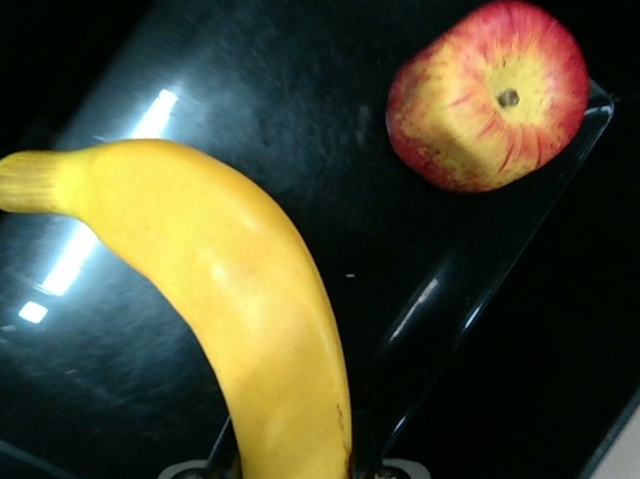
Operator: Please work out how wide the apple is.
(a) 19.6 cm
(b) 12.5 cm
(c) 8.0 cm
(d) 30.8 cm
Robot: (c) 8.0 cm
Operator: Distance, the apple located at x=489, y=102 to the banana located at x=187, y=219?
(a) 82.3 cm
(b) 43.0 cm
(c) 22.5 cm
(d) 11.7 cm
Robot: (d) 11.7 cm
